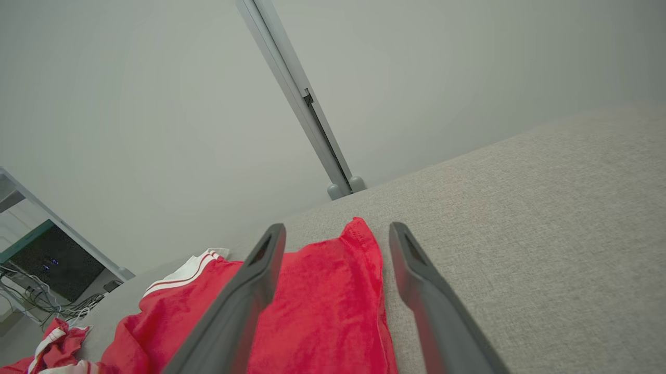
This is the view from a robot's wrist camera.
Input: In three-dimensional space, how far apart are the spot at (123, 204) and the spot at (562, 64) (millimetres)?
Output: 1294
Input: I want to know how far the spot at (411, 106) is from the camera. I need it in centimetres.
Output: 62.0
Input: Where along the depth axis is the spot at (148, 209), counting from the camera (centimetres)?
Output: 85.0
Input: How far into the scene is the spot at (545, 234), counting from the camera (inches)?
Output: 8.2
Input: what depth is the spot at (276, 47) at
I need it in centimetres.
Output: 58.7
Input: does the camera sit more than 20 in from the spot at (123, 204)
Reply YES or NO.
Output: YES
